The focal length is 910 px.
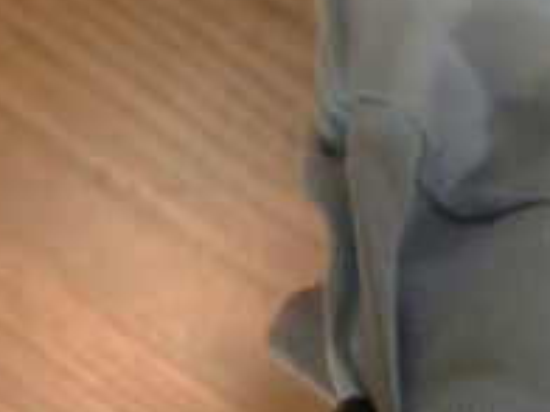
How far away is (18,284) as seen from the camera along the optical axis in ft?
0.90

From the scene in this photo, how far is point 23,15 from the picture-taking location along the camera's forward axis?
0.780 feet

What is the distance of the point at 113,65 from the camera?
0.24m

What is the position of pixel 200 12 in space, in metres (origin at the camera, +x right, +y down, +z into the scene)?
(-0.018, -0.048, 0.228)

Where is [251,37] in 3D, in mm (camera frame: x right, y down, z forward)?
(-5, -42, 228)

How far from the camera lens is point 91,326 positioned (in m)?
0.28

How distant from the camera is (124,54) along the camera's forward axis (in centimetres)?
23.7

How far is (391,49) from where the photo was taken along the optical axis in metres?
0.21

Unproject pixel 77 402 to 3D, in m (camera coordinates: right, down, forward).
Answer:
(-0.057, 0.057, 0.287)

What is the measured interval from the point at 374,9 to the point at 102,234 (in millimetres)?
102

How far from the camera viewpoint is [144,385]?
280 mm

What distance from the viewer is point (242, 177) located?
0.802 ft

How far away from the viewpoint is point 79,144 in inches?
9.85

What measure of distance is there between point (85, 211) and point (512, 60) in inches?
4.88
